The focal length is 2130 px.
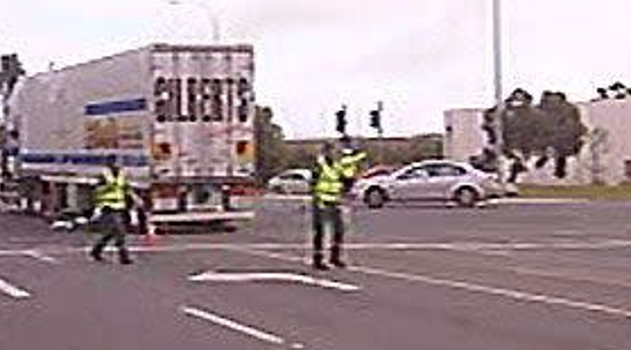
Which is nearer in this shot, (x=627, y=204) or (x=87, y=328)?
(x=87, y=328)

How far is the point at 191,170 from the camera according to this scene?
4273 centimetres

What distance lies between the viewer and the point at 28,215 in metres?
56.6

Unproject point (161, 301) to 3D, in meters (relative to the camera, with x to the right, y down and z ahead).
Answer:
(-1.65, 1.36, 22.84)

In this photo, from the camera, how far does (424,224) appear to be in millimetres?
47302

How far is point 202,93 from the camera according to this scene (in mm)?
42701

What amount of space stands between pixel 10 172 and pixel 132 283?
3543cm

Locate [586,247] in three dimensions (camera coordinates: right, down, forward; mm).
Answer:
(4474, 1194, 35135)

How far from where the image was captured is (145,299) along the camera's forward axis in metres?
23.2

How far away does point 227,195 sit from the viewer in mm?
43325

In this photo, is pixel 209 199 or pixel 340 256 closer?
pixel 340 256

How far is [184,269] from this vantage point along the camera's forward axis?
94.6ft

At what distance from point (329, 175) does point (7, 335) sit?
9.68m

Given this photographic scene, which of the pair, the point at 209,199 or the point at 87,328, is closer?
the point at 87,328

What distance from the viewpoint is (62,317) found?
20980 mm

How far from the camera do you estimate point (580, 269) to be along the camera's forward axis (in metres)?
28.0

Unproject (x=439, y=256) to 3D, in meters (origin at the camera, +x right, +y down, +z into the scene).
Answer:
(1.91, 1.25, 32.66)

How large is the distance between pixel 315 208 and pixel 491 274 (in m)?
2.80

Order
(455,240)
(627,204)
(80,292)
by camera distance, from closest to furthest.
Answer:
(80,292) < (455,240) < (627,204)

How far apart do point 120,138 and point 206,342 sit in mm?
26752

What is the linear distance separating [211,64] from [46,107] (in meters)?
11.1

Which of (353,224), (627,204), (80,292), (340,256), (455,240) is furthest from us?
(627,204)

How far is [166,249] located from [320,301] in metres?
13.2
